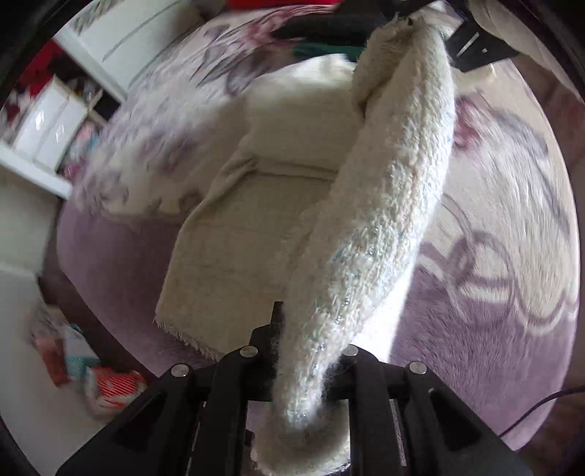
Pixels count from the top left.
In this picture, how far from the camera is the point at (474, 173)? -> 233 mm from the camera.
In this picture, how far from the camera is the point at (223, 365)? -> 71 mm from the camera.
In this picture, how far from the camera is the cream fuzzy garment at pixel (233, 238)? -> 275 mm from the camera.
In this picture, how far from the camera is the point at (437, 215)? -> 233 mm from the camera.
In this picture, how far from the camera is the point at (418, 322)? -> 216 mm from the camera.
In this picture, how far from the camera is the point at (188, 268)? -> 274 mm from the camera.
